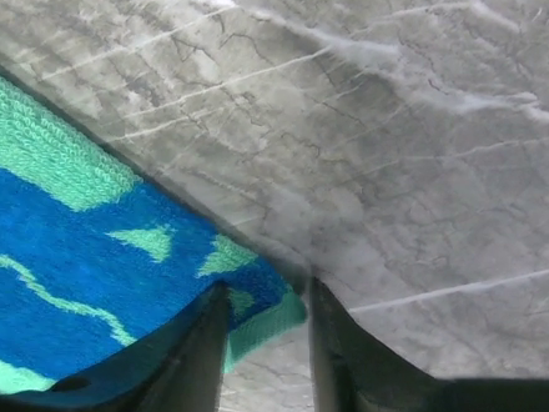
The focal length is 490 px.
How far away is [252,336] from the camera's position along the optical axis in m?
0.152

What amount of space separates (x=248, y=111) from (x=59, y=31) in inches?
1.74

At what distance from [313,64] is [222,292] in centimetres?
6.3

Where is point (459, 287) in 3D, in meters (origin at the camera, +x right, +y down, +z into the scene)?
(0.055, 0.024, 0.143)

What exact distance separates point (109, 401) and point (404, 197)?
0.089 meters

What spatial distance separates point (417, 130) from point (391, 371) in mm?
60

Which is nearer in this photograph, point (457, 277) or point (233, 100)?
point (233, 100)

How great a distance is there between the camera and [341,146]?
11.9cm

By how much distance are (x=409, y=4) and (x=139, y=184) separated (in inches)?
3.01

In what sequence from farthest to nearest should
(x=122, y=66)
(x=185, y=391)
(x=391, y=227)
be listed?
(x=391, y=227), (x=122, y=66), (x=185, y=391)

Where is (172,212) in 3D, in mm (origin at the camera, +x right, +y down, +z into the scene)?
(-27, 2, 132)

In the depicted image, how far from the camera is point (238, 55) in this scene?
108 mm

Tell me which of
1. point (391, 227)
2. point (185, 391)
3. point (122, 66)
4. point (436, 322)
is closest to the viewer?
point (185, 391)

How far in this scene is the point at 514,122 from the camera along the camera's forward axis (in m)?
0.112

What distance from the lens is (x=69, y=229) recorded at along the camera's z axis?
0.438ft

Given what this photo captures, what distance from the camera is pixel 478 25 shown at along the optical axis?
0.101m

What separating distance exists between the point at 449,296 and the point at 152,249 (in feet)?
0.290

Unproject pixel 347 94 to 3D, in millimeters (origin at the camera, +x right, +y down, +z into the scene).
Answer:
(16, -25, 111)

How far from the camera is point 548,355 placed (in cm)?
15.7

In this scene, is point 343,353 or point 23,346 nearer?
point 343,353

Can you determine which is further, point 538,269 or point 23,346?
point 23,346

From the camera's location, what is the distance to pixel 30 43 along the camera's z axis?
0.362 feet

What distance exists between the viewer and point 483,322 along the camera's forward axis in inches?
5.94
